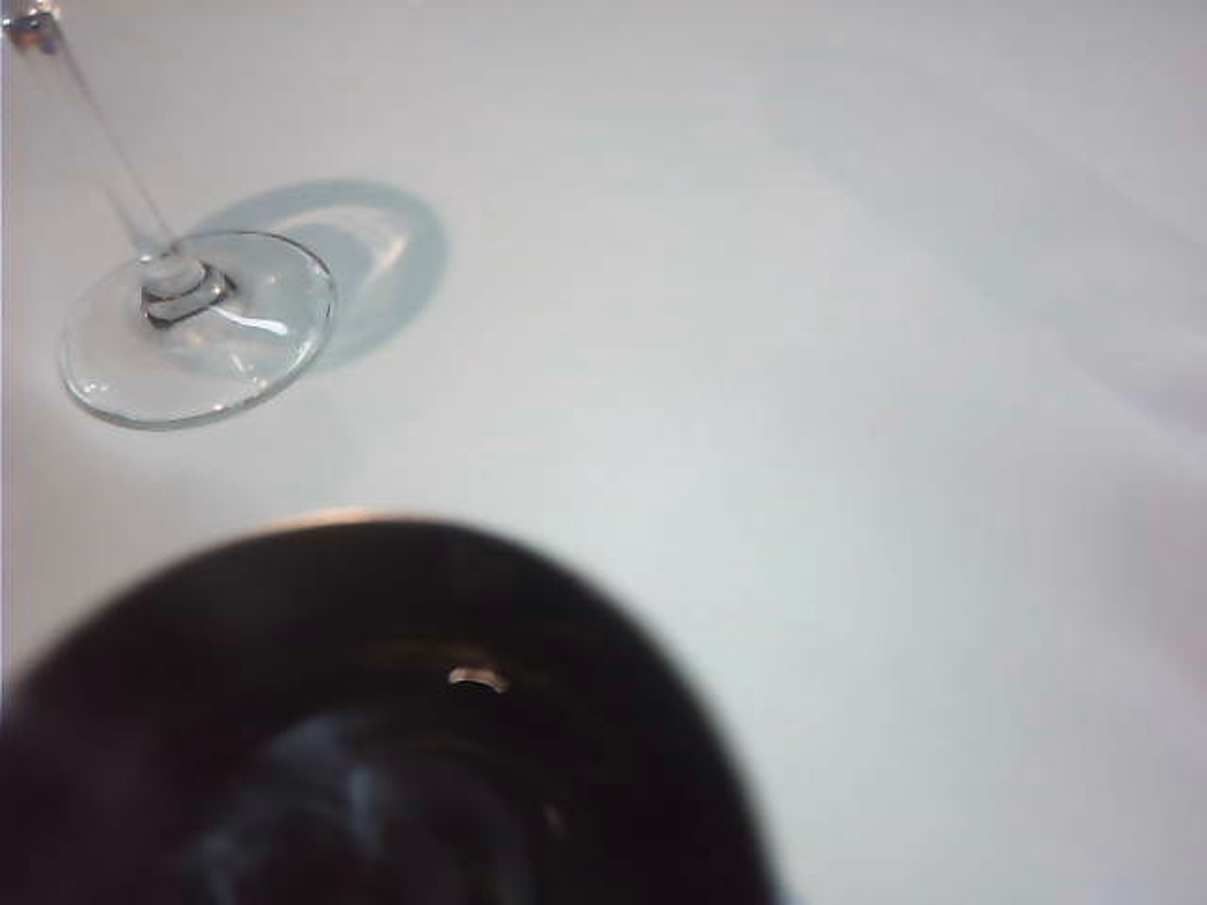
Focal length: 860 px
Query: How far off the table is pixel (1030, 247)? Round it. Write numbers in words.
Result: Zero centimetres
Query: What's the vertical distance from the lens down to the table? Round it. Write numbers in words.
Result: Seventeen centimetres
